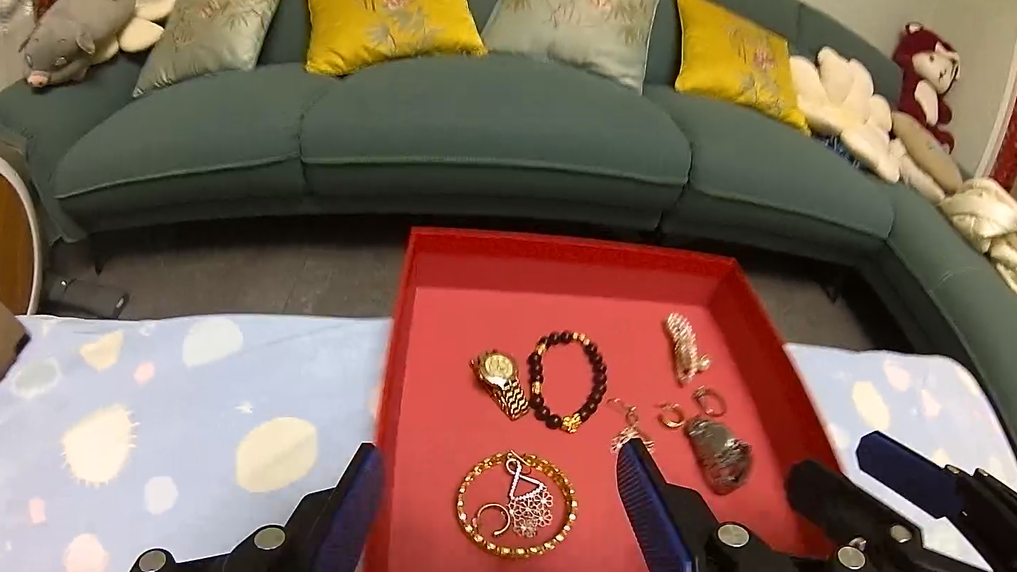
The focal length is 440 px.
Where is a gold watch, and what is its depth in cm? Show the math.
Position in the image: (494, 368)
Edge pixels: (484, 352), (525, 413)
Span in pixels = sqrt((525 - 484)^2 + (413 - 352)^2) = 73 px
Physical span ≈ 4.2 cm
Depth = focal length * physical span / span in pixels = 440 * 4.2 / 73 = 25.3 cm
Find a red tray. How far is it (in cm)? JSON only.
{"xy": [474, 292], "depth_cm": 30.5}
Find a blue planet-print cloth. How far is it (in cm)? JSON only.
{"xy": [178, 435], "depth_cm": 19.9}
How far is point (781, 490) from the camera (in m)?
0.22
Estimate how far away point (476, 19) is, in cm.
87.9
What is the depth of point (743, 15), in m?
0.95
